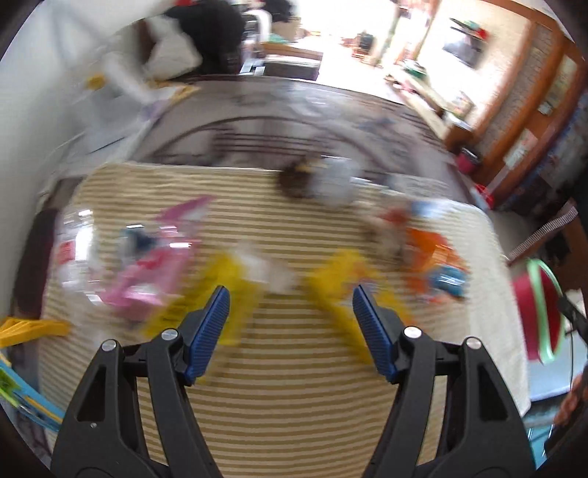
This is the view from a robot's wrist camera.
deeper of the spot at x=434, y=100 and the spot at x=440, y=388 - the spot at x=434, y=100
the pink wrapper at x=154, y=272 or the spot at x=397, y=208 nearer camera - the pink wrapper at x=154, y=272
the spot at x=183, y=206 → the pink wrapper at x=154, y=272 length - 85 mm
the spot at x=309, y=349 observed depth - 192 mm
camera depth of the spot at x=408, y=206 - 266 mm
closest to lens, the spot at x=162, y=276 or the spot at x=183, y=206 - the spot at x=162, y=276
